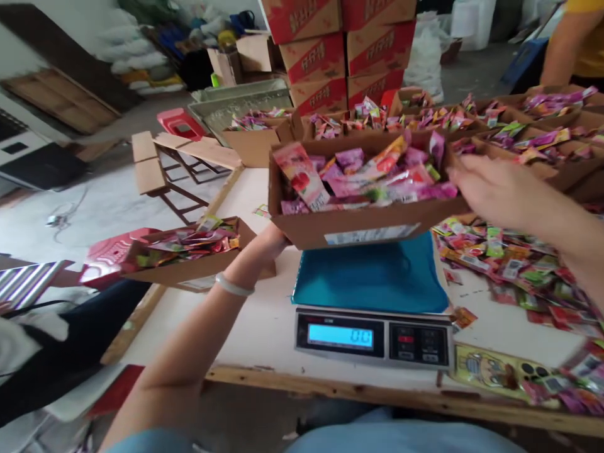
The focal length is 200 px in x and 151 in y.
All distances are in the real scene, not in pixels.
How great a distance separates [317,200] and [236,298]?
210 millimetres

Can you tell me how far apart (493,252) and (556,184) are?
0.208 m

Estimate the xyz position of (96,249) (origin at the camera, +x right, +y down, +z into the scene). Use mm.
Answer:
(-928, 137, 1020)

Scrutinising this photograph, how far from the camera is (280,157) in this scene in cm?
18.6

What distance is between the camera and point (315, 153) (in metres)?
0.248

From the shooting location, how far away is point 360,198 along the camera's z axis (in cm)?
20.2

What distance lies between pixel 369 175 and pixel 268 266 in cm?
37.6

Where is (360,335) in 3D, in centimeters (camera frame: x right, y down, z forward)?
(10.5, 25.4, 34.7)

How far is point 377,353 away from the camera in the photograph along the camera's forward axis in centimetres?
33.3

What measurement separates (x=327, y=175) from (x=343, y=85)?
2.044 meters

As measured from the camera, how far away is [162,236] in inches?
18.46

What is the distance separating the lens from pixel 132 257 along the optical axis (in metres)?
0.424

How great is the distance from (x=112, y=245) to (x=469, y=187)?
1338mm

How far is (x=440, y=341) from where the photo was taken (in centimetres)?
30.7

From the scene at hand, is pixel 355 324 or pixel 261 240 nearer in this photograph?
pixel 261 240

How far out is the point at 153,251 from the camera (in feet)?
1.482

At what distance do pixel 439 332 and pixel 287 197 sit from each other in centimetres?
37.4

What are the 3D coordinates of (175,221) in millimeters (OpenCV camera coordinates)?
(-1038, -56, 1784)

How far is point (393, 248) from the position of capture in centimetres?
43.3
